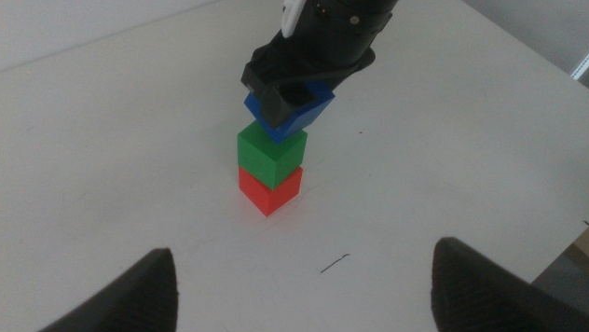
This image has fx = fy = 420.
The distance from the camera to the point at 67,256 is 18 inches.
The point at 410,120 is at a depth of 23 inches.
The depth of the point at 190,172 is 20 inches.
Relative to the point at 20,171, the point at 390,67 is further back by 6 inches.
